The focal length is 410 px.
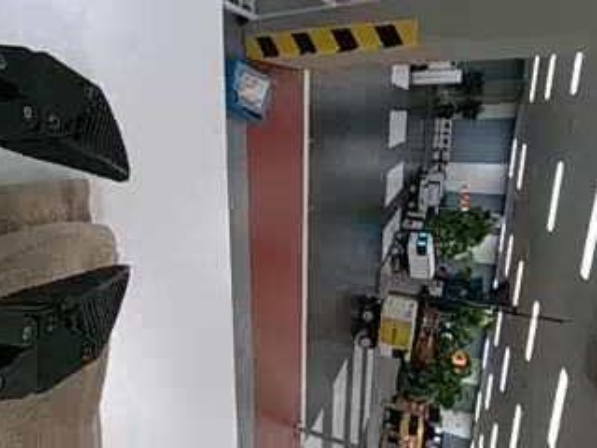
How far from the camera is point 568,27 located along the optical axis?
151.6cm

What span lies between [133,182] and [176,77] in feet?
0.29

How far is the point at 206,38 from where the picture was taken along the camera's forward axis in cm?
32.3

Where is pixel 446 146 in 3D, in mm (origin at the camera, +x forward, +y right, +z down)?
(13739, 4878, -2570)

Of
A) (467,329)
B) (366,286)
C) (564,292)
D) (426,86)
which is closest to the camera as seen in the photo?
(366,286)

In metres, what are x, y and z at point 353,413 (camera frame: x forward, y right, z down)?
(5.546, 0.736, 2.574)

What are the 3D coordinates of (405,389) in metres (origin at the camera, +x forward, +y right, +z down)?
(10.092, 2.604, 4.048)

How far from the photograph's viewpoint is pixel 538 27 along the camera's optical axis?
1.53 metres

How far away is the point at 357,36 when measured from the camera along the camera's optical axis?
1.76 metres

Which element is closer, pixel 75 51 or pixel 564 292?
pixel 75 51

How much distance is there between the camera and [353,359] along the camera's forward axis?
5.28 metres

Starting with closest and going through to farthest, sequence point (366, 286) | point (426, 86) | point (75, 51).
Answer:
point (75, 51) → point (366, 286) → point (426, 86)

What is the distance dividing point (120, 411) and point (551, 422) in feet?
24.70

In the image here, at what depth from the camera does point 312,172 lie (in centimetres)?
319.9

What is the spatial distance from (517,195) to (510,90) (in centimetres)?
361.7

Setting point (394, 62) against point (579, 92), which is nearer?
point (394, 62)

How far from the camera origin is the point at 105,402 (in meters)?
0.26

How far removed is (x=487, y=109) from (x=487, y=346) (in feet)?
24.98

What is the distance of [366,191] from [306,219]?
214.7 cm

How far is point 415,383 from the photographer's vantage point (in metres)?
9.93

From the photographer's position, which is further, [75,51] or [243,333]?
[243,333]

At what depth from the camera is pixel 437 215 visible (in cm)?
916.3

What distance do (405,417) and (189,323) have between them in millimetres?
8401
